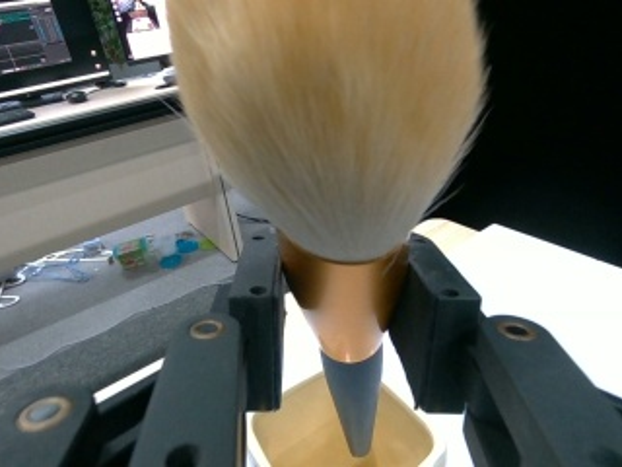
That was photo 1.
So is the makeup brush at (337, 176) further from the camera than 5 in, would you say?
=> no
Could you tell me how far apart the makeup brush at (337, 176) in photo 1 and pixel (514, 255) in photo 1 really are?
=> ~19.6 in
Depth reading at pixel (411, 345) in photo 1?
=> ~3.4 in
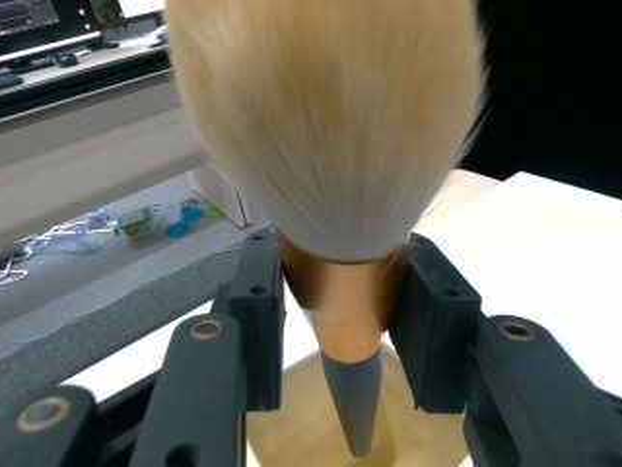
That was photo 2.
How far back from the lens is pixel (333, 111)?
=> ~2.3 in
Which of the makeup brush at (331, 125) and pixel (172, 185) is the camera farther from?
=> pixel (172, 185)
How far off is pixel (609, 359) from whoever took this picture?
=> ~11.4 in
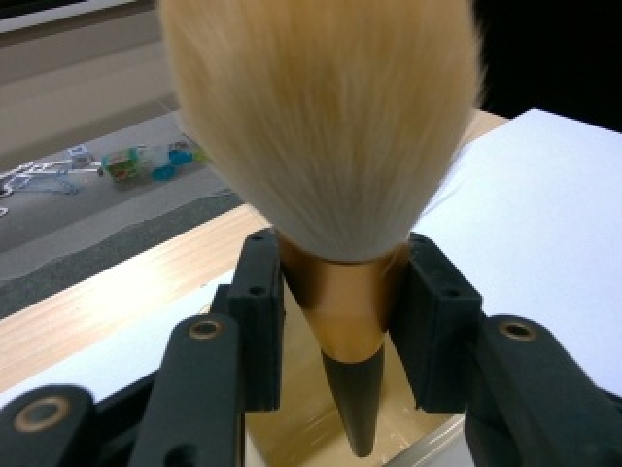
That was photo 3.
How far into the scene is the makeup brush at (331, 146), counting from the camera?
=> ~2.4 in
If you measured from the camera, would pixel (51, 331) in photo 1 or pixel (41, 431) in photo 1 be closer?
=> pixel (41, 431) in photo 1
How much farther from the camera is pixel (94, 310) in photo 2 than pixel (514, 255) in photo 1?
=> 38.0 in
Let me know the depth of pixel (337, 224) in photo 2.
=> ~2.8 in
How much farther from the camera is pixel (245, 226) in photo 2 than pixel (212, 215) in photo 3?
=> 10.3 in
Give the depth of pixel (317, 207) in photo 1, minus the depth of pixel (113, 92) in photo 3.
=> -49.0 in
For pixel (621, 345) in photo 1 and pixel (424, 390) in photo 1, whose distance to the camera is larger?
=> pixel (621, 345) in photo 1
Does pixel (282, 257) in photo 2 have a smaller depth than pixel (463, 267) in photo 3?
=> yes
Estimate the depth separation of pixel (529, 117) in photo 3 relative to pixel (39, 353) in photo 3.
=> ~6.0 in
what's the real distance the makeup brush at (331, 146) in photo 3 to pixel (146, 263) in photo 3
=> ~13.3 in
